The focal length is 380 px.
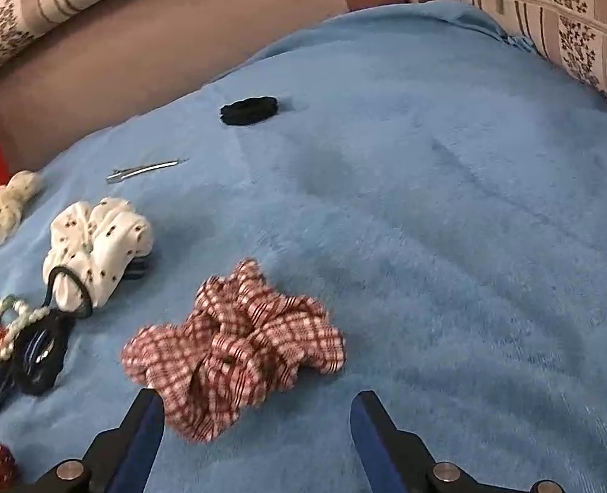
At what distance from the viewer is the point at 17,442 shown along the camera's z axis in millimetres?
163

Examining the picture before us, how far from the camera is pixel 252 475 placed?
5.34 inches

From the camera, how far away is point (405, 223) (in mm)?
204

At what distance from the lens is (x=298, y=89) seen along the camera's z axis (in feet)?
1.132

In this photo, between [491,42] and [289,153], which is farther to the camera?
[491,42]

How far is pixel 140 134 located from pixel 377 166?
11.27 inches

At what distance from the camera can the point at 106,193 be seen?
31.5cm

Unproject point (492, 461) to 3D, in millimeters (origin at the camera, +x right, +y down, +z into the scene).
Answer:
(77, 79, 115)

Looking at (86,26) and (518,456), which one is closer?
(518,456)

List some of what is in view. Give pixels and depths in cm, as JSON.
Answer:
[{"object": "hair clip", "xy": [144, 172], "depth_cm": 32.1}, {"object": "red-and-white checked scrunchie", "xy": [239, 348], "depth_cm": 13.4}, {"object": "blue cloth", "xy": [477, 256], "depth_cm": 18.0}, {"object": "white printed scrunchie", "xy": [102, 244], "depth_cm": 20.5}]

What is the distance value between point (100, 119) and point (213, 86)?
188 millimetres

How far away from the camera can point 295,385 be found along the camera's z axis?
160 millimetres

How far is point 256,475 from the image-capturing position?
135 mm

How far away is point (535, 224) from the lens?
185 millimetres

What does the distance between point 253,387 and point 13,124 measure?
0.578 meters

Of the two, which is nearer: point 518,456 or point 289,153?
point 518,456

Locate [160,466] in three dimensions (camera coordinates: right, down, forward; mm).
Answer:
(-66, 103, 145)

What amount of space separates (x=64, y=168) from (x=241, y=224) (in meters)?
0.321
